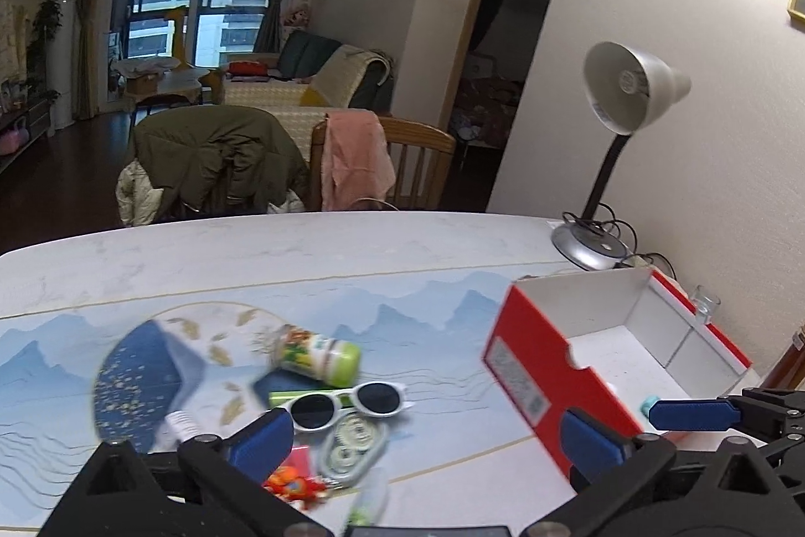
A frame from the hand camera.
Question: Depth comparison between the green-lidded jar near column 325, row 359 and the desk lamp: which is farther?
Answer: desk lamp

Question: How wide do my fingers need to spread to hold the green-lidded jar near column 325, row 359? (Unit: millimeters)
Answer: 41

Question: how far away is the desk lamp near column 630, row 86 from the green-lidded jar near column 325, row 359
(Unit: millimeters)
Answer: 550

